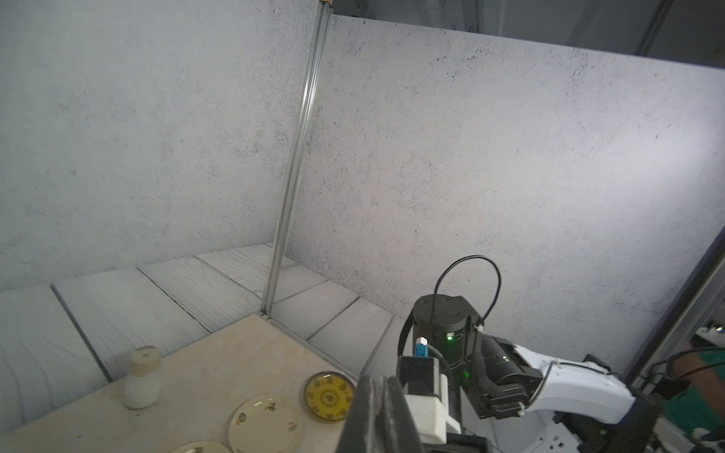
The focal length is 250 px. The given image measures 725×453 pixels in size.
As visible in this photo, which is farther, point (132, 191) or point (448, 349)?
point (132, 191)

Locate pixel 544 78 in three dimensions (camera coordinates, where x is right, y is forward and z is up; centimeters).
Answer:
(37.8, 55.5, 33.3)

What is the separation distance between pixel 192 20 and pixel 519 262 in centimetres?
83.5

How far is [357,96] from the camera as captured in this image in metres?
0.73

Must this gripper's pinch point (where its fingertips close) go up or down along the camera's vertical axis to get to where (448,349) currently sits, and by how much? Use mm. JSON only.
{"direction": "down", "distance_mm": 51}

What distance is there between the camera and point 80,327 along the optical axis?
1.620ft

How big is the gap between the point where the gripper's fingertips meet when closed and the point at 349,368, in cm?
83.1

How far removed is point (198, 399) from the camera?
1.912 feet

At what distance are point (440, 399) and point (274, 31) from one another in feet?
2.59

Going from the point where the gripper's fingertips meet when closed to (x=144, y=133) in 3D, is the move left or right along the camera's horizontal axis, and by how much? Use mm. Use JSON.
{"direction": "left", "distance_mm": 425}

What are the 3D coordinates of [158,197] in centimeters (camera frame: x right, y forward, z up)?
(-45.1, 53.6, 8.6)

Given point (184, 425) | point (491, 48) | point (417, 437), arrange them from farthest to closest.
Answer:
point (491, 48), point (184, 425), point (417, 437)

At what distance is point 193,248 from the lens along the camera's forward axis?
652mm

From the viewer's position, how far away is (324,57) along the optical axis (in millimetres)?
751

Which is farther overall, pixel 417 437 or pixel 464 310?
pixel 464 310

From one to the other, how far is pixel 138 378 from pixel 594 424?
0.81 m

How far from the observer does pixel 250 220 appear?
0.79m

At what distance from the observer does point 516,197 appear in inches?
23.98

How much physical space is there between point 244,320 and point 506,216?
2.795 feet

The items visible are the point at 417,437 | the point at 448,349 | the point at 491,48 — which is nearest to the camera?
the point at 417,437

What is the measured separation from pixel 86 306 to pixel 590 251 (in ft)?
3.45

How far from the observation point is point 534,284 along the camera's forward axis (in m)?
0.62

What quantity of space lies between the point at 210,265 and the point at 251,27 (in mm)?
560

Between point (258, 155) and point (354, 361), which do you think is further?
point (354, 361)

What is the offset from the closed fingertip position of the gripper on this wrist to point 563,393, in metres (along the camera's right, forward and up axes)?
(0.253, 0.239, -0.138)

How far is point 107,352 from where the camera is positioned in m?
0.55

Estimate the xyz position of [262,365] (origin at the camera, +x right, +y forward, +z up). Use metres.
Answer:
(-0.309, 0.719, -0.333)
